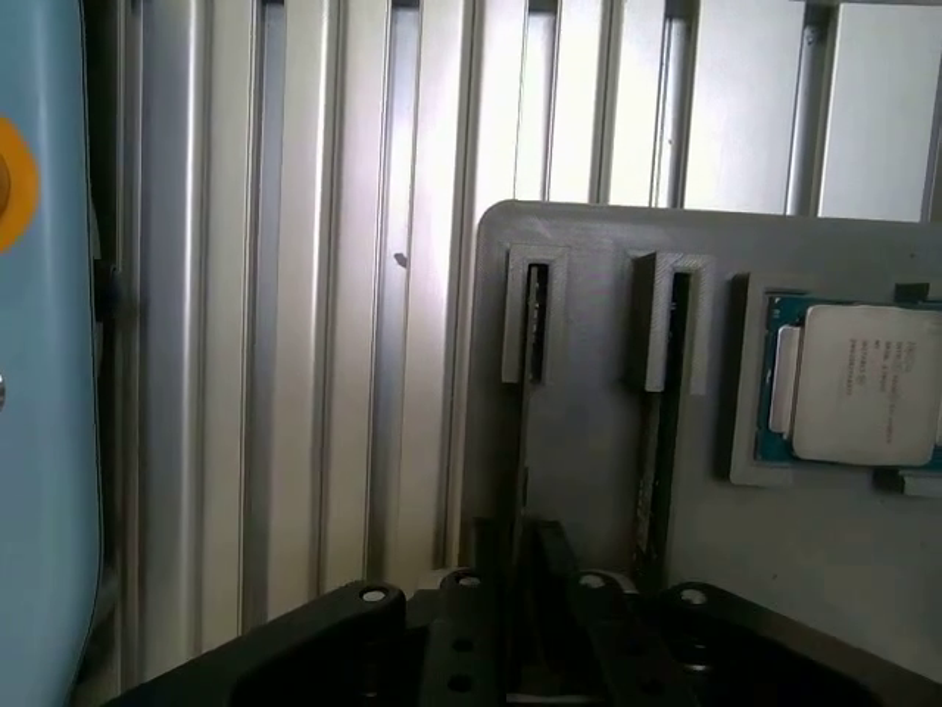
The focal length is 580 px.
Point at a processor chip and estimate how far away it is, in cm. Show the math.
Pixel: (869, 394)
Edge pixels: (862, 464), (875, 306)
Apparent size = √((875 − 862)² + (464 − 306)²) = 159 px
Actual size ≈ 4.2 cm
Depth = focal length × actual size ÷ apparent size = 580 × 4.2 ÷ 159 = 15.3 cm
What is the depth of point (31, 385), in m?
0.140
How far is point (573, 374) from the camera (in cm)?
16.8
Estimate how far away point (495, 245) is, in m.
0.166
